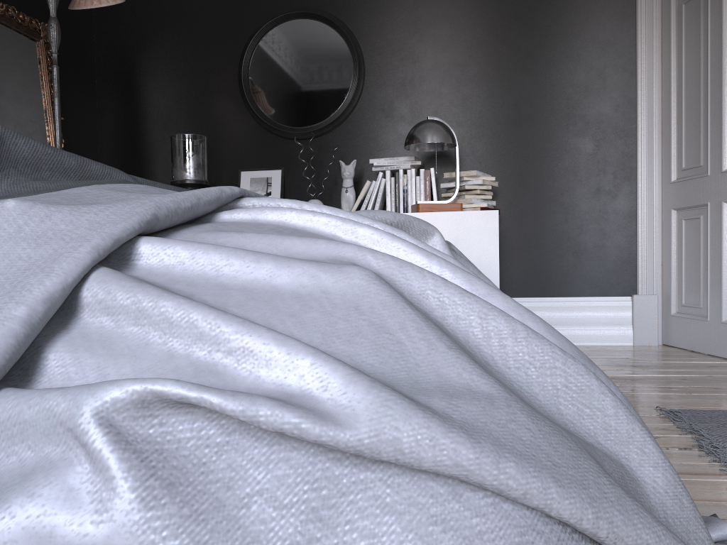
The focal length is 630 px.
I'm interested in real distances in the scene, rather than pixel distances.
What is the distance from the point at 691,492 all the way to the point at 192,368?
5.02 ft

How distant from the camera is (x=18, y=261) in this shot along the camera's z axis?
0.61 m

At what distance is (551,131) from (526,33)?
27.0 inches

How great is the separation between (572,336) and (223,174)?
273 centimetres

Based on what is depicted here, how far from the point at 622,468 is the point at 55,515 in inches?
22.5

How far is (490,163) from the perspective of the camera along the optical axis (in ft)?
14.2

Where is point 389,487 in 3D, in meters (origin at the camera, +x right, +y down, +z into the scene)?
(0.02, 0.16, 0.49)

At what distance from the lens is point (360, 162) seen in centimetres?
447

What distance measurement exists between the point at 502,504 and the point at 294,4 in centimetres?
458

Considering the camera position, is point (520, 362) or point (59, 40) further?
point (59, 40)

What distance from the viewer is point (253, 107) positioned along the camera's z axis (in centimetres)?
452

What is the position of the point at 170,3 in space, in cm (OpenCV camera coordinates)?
(-142, -207, 464)

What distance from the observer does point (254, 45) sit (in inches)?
178

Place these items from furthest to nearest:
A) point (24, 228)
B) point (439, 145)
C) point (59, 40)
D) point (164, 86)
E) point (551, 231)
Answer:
point (164, 86)
point (551, 231)
point (439, 145)
point (59, 40)
point (24, 228)

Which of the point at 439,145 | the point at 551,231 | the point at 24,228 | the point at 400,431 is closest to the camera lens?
the point at 400,431

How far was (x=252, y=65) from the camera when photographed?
453 cm

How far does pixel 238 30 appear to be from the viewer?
4567 millimetres

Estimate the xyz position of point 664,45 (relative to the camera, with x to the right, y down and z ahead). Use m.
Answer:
(1.96, -1.56, 4.09)

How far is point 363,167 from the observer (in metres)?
4.47

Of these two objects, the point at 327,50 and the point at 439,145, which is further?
the point at 327,50

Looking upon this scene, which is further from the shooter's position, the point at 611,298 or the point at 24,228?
the point at 611,298

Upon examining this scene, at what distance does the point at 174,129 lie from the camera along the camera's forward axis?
467 cm

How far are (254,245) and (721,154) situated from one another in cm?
364
